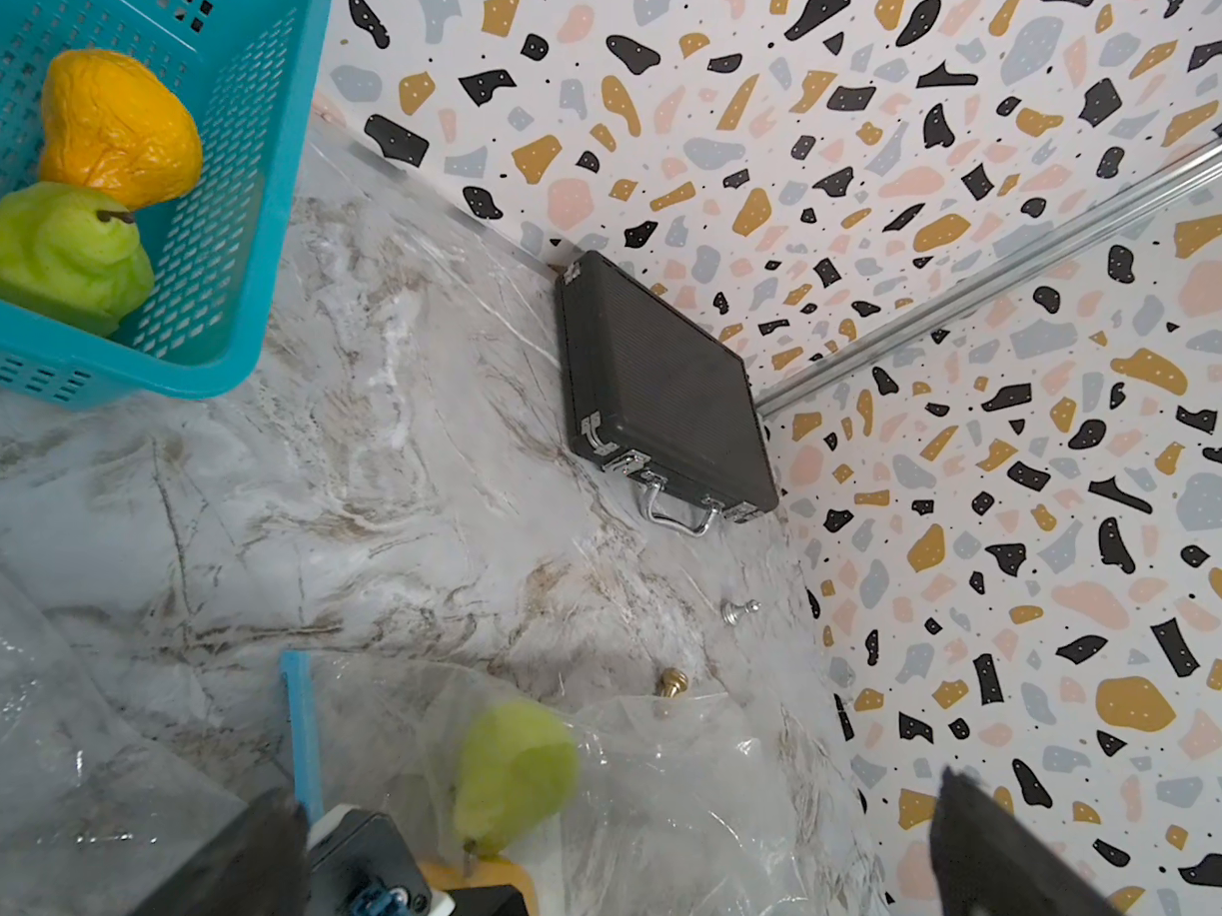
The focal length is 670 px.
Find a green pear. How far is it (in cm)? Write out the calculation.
Pixel: (512, 771)
Edges: (457, 771), (574, 792)
Apparent size = sqrt((574 - 457)**2 + (792 - 771)**2) = 119 px
True size ~ 6.8 cm
Distance from the camera = focal length * true size / apparent size = 670 * 6.8 / 119 = 38.3 cm
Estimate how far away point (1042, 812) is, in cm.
73.3
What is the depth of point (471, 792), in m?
0.377
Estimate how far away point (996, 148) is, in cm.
72.6
